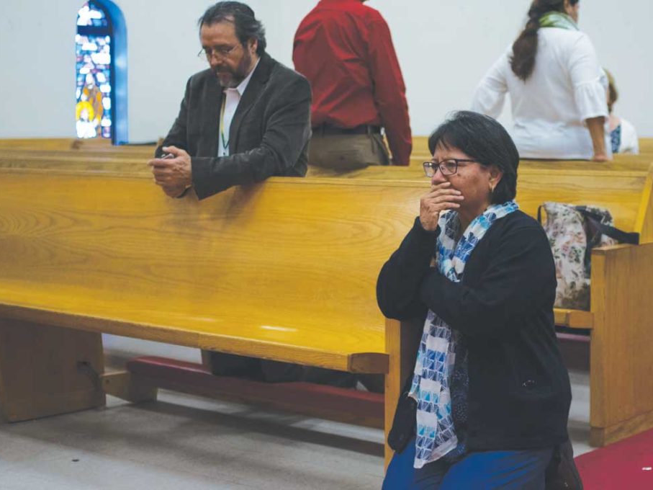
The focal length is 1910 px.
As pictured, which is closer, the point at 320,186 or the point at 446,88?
the point at 320,186

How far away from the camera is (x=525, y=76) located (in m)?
8.46

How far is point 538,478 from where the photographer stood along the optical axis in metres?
4.04

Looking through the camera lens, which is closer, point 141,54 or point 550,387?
point 550,387

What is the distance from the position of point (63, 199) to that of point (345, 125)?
1.71m

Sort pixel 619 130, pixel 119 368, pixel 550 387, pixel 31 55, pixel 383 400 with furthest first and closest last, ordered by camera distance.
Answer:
pixel 31 55 > pixel 619 130 > pixel 119 368 > pixel 383 400 > pixel 550 387

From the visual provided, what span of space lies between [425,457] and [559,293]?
8.51 ft

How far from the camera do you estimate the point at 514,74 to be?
339 inches

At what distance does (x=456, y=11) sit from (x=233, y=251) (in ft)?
40.8

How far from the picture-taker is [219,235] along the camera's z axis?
21.8 ft

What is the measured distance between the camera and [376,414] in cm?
628

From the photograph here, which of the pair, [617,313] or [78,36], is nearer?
[617,313]

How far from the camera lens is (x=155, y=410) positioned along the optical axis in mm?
7424

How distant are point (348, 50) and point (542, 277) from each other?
4791 millimetres

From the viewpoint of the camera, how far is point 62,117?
17447 mm

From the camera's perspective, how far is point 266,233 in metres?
6.45

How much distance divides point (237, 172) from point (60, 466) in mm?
1129

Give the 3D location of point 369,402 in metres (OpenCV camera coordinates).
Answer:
(0.14, 0.52, 6.30)

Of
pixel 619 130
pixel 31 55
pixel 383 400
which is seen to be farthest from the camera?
pixel 31 55

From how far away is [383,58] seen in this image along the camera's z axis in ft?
28.4

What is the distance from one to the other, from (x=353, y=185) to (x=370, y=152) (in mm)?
2688

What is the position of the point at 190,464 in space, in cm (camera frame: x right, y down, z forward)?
(-44, 71, 619)

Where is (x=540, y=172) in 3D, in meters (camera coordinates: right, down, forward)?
(0.82, -0.28, 7.30)
